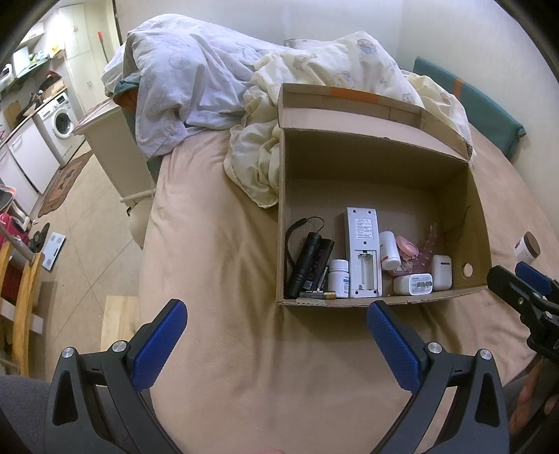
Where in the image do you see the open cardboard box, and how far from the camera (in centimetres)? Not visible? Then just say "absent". column 384, row 147, 22.3cm
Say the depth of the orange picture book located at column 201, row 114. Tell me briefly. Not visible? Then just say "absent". absent
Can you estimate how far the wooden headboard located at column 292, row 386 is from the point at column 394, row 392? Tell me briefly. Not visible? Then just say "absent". absent
